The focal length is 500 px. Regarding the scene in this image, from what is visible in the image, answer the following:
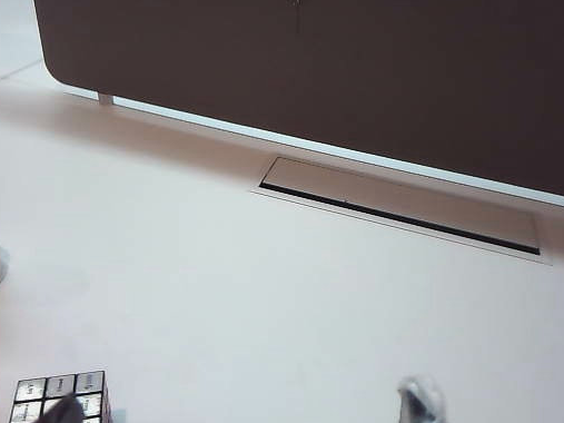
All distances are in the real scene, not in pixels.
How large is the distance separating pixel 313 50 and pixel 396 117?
0.15m

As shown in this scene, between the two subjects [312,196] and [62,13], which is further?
[62,13]

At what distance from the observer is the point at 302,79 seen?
0.72 metres

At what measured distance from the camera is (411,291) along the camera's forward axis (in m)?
0.56

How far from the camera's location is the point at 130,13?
0.74m

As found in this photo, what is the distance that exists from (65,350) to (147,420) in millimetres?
106

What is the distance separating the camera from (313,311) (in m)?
0.52

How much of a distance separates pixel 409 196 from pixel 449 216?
6.3 cm

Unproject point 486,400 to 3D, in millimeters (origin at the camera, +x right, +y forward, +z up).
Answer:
(183, 455, -168)

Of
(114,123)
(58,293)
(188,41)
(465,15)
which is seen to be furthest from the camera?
(114,123)

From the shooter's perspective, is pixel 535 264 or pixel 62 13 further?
pixel 62 13

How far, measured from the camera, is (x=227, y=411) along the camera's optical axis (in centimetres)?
42.3

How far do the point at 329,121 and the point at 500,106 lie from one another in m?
0.23

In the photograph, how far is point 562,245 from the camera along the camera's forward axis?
0.66 meters

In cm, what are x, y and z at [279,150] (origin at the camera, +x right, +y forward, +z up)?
(-0.3, 78.9, 9.5)

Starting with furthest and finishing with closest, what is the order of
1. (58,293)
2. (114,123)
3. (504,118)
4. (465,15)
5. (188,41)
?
1. (114,123)
2. (188,41)
3. (504,118)
4. (465,15)
5. (58,293)

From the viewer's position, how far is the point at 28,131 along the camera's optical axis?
76.2 cm

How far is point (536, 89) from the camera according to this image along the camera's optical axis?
2.098ft

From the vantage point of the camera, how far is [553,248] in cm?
65.0

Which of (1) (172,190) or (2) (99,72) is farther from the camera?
(2) (99,72)

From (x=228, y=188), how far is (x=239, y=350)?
0.890 feet

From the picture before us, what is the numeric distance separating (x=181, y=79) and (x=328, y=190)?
0.29 meters

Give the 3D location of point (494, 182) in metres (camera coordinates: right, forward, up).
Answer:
(0.322, 0.761, 0.045)
